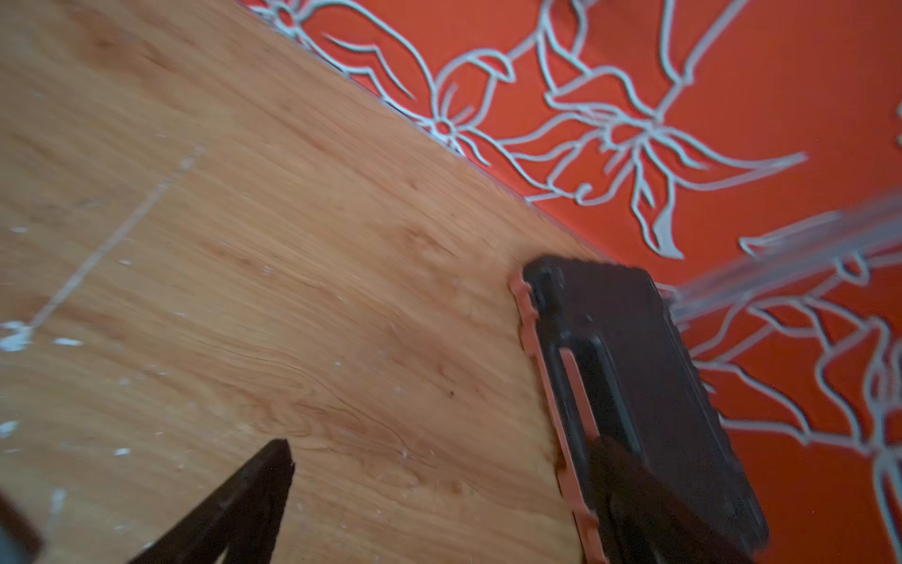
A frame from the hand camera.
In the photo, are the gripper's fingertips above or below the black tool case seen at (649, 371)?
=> Below.
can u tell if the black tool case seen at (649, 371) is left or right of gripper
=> Right.
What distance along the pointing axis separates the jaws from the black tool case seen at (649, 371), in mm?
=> 192 millimetres.
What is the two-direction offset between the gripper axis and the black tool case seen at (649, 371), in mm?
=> Right by 213 millimetres / down by 140 millimetres.
